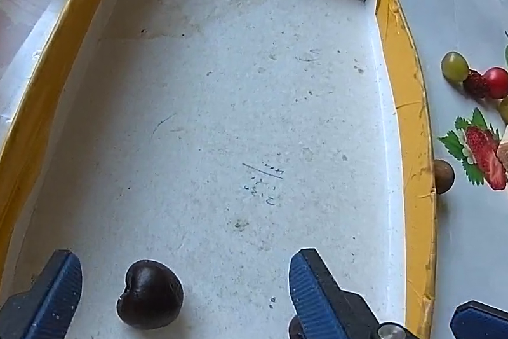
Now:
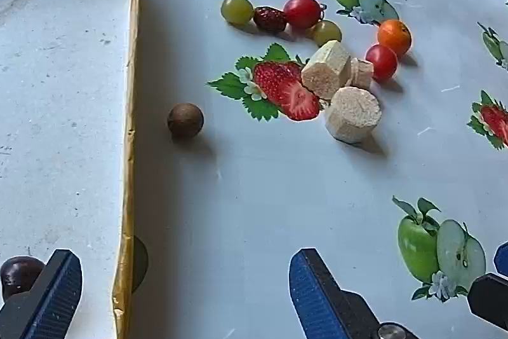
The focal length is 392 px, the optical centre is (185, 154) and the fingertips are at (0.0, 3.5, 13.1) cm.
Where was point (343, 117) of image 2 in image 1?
out of view
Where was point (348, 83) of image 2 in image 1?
out of view
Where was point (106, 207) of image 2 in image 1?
[378, 256]
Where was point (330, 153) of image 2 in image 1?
out of view
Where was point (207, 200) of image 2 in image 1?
[443, 259]
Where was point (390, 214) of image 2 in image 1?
out of view
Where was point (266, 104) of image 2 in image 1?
[476, 169]
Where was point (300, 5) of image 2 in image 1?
[497, 76]
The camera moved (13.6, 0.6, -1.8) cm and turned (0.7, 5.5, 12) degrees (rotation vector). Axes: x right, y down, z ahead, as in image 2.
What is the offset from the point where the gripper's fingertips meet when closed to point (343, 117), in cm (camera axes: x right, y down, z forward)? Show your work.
Same point in image 1: out of view, so can't triangulate
Depth by eye ≈ 24.6 cm
Right of the camera ≈ 10.6 cm
Down from the camera ≈ -2.5 cm
From the fingertips = (right, down, depth) − fingertips = (10.6, -2.5, 24.6) − (0.0, 3.5, 13.1) = (10.6, -6.0, 11.5) cm
Would the fingertips close on that exact spot? no
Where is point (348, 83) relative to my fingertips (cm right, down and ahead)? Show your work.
Same point in image 1: out of view, so can't triangulate
Depth by eye ≈ 28.1 cm
Right of the camera ≈ 12.7 cm
Down from the camera ≈ -5.5 cm
From the fingertips = (right, down, depth) − fingertips = (12.7, -5.5, 28.1) − (0.0, 3.5, 13.1) = (12.7, -9.0, 15.0) cm
Would the fingertips close on that exact spot? no
